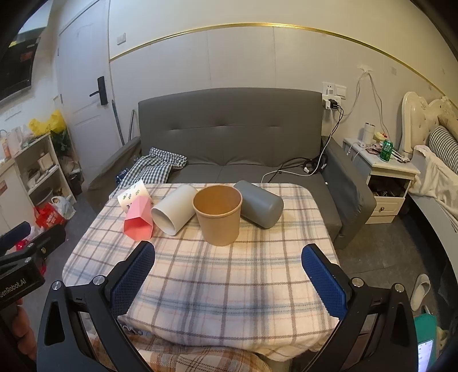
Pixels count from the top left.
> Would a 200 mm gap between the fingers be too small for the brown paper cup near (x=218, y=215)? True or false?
false
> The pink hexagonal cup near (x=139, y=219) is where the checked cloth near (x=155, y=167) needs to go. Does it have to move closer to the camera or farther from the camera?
closer
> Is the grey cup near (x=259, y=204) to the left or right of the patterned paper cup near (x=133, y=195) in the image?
right
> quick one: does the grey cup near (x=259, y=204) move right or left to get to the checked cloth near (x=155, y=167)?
left
